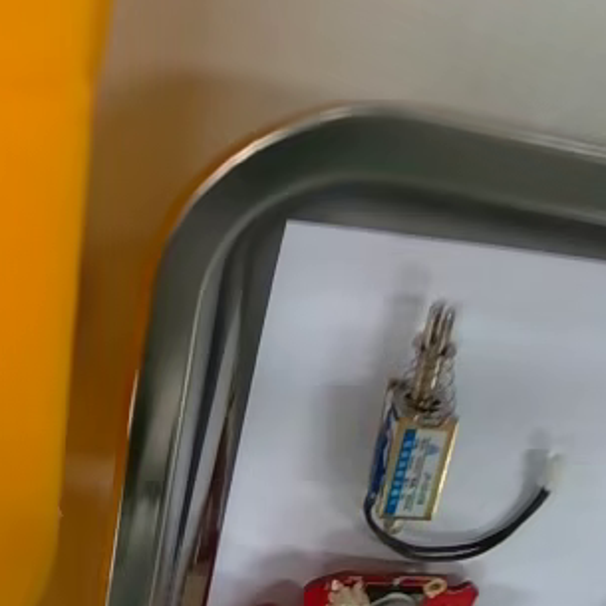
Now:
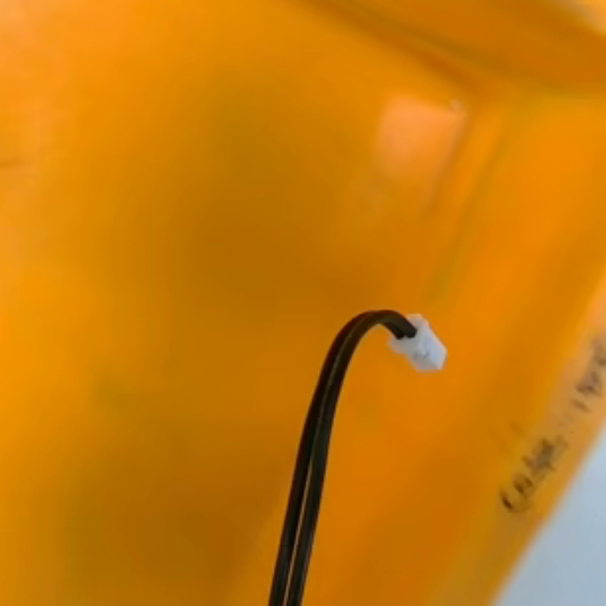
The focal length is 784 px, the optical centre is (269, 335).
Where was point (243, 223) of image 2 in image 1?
out of view
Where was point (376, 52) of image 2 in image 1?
out of view
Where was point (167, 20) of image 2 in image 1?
out of view
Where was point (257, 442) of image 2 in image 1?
out of view
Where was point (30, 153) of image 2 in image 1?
out of view
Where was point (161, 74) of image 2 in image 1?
out of view
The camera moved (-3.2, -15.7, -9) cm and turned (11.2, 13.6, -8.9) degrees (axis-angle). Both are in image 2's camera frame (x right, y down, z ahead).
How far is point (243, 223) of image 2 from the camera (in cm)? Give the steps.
Same point in image 1: out of view, so can't triangulate
Depth by eye: about 18.5 cm
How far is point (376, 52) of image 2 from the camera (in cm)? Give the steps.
Same point in image 1: out of view, so can't triangulate
Depth by eye: about 17.8 cm
